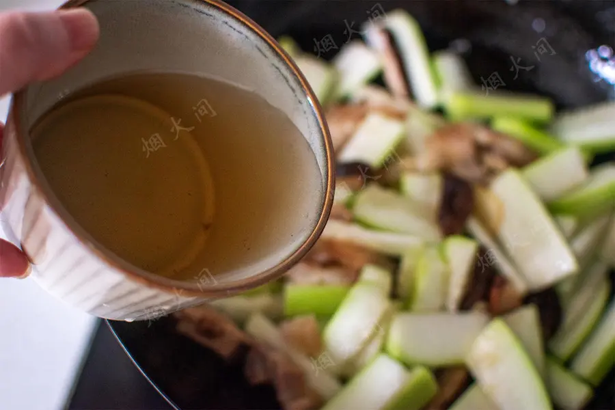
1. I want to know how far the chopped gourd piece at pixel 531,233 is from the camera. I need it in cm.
Approximately 33.0 cm.
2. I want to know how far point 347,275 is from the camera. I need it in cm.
Approximately 31.6 cm.
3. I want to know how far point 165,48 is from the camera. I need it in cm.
Approximately 24.4 cm.
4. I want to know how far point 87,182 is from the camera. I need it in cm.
Approximately 23.3 cm.
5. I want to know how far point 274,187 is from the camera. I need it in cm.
Approximately 24.6 cm.
